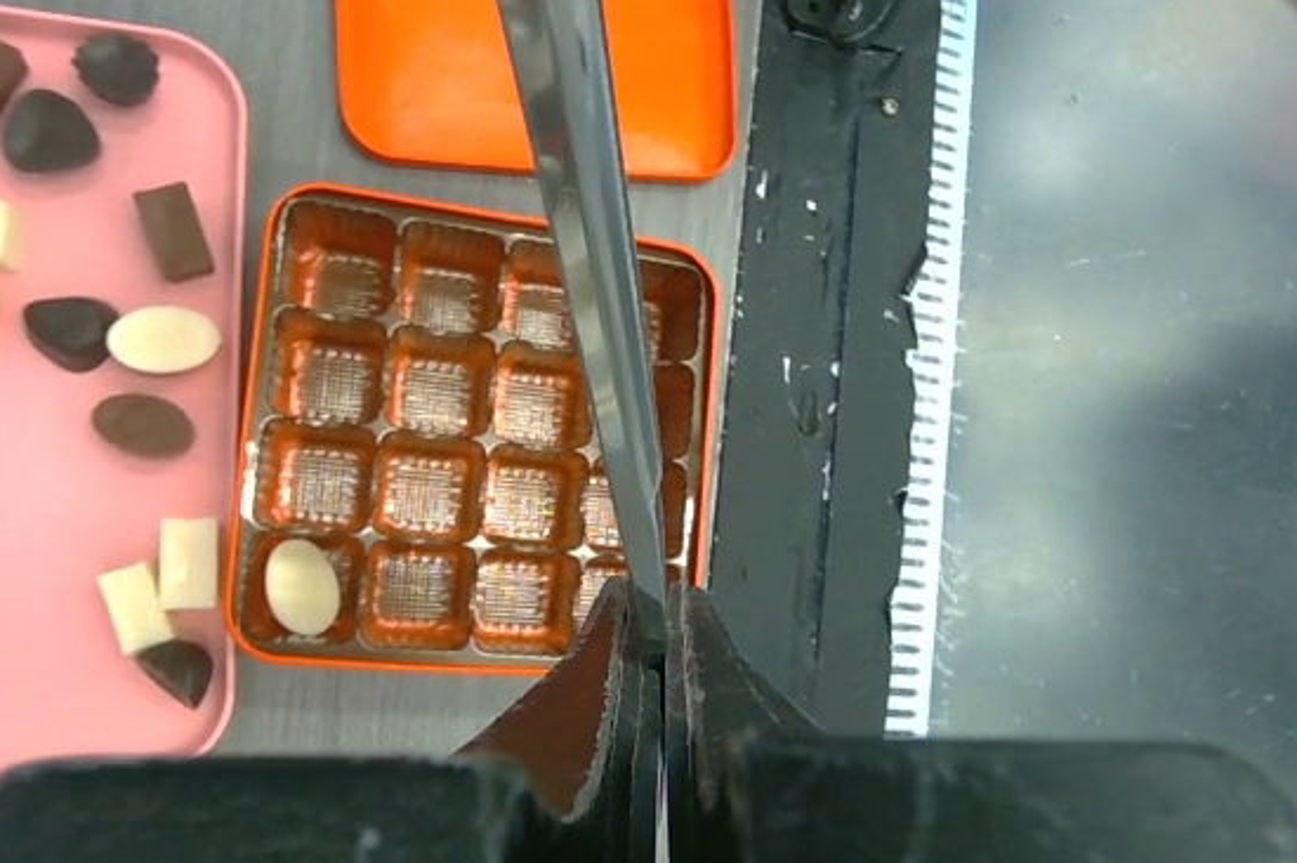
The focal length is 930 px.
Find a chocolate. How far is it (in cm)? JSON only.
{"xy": [168, 215], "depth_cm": 37.1}
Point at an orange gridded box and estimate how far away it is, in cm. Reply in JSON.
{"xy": [420, 432], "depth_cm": 40.2}
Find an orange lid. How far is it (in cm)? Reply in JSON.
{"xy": [425, 74], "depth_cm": 41.9}
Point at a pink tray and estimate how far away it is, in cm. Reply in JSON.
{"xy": [31, 505], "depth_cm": 36.1}
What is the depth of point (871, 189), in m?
0.491
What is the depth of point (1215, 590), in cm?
54.5
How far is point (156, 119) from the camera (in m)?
0.382
